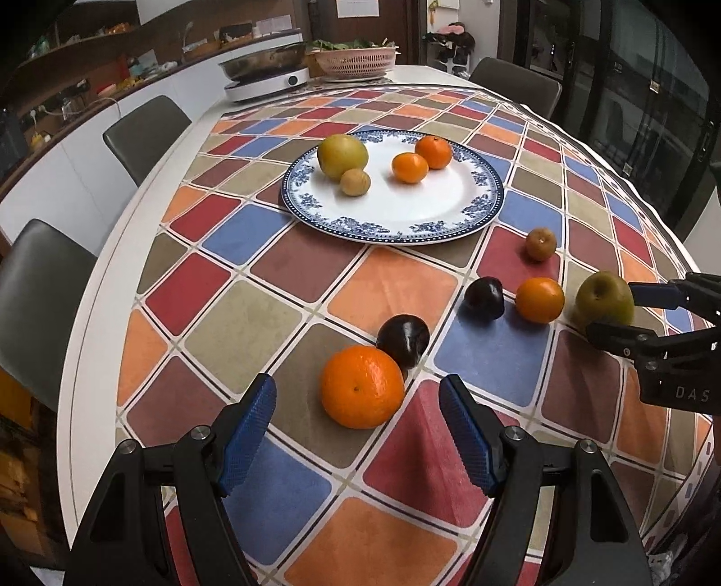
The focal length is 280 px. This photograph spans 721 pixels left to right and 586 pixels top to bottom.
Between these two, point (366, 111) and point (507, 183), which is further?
point (366, 111)

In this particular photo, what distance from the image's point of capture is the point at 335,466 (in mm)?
125

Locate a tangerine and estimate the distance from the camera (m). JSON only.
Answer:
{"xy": [539, 300], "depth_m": 0.144}

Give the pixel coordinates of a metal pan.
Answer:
(266, 71)

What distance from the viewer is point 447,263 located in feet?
0.632

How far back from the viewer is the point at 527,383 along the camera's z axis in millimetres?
140

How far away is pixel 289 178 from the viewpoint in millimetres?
250

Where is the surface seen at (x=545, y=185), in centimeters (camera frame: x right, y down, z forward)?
(22.7, -14.7, 25.6)

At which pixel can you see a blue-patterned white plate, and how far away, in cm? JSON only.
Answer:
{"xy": [406, 215], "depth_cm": 21.8}

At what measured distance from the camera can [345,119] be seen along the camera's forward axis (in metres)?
0.377

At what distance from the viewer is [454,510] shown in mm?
107

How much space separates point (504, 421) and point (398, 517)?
0.077 m

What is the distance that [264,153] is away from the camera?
0.325 m

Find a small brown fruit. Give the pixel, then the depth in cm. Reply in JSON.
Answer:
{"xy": [541, 243], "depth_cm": 17.4}

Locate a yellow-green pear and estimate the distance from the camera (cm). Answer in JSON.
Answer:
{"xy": [342, 156], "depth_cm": 22.5}

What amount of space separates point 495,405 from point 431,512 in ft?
0.225

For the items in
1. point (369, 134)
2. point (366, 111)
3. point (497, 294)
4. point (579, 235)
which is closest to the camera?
point (497, 294)

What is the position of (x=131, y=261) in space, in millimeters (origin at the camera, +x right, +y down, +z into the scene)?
(-251, -50, 230)

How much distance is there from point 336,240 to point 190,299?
0.415 feet

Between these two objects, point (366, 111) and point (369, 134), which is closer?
point (369, 134)

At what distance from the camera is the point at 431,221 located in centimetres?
20.7

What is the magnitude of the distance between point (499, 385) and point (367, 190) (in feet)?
0.629

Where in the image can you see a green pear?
(605, 300)
